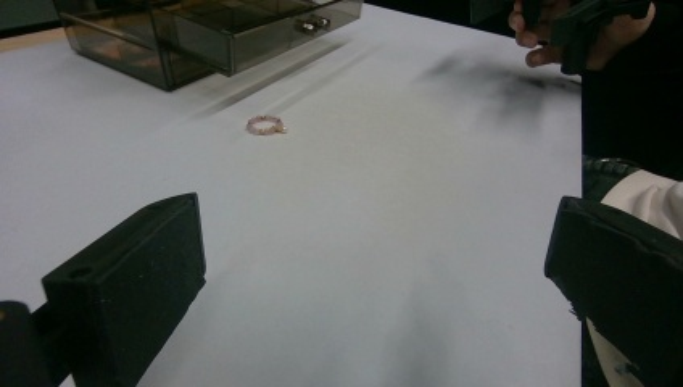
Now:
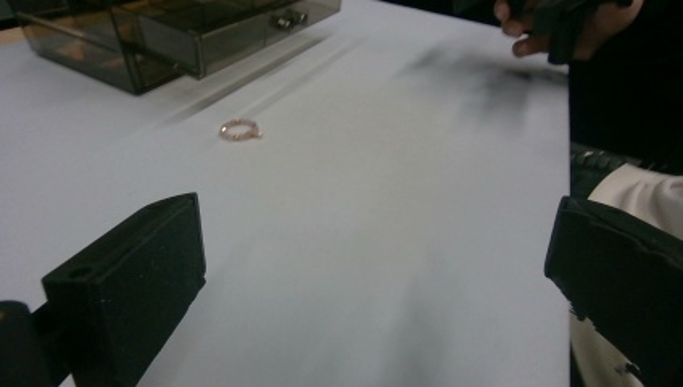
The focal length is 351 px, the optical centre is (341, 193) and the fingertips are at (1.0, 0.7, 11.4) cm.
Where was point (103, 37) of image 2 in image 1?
[141, 37]
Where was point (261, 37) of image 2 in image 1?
[287, 40]
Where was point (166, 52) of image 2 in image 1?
[199, 51]
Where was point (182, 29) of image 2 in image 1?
[216, 29]
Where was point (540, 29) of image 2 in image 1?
[558, 38]
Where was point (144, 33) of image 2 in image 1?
[178, 33]
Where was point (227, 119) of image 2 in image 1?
[253, 115]
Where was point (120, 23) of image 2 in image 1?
[158, 23]
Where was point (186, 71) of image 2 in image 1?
[217, 69]
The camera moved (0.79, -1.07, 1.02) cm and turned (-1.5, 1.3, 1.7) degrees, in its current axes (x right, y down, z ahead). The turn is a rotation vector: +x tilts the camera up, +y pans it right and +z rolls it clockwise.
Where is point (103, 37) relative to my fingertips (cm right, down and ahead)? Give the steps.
Match in image 1: (141, 37)
Lens distortion: small
Without the rotation = (141, 37) rotated by (1.5, -1.3, -1.7) degrees = (123, 30)
Shift in x = 123 - 103 = 20 px
Pixels from centre = 123 - 341 = -218 px
Depth = (focal length * move right - pixels from centre * move ahead) / shift = (351 * 0.79 - (-218) * 1.02) / 20 = (277.29 - (-222.36)) / 20 = 499.65 / 20 = 25.0 cm
Right of the camera ≈ -17.2 cm
Down from the camera ≈ -11.2 cm
From the fingertips = (right, down, depth) - fingertips = (-17.2, -11.2, 25.0) - (1.0, 0.7, 11.4) = (-18.2, -11.9, 13.6) cm
Between the fingers? no
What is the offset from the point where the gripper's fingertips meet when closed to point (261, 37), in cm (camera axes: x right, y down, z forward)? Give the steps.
Match in image 1: (287, 40)
Lens distortion: small
Without the rotation = (287, 40) rotated by (1.5, -1.3, -1.7) degrees = (273, 30)
Shift in x = 273 - 261 = 12 px
Pixels from centre = 273 - 341 = -68 px
Depth = (focal length * move right - pixels from centre * move ahead) / shift = (351 * 0.79 - (-68) * 1.02) / 12 = (277.29 - (-69.36)) / 12 = 346.65 / 12 = 28.9 cm
Right of the camera = (x - centre x) * depth / focal length = (261 - 341) * 28.9 / 351 = -6.6 cm
Down from the camera = (y - centre y) * depth / focal length = (37 - 193) * 28.9 / 351 = -12.8 cm
From the fingertips = (right, down, depth) - fingertips = (-6.6, -12.8, 28.9) - (1.0, 0.7, 11.4) = (-7.6, -13.5, 17.5) cm
Between the fingers? no
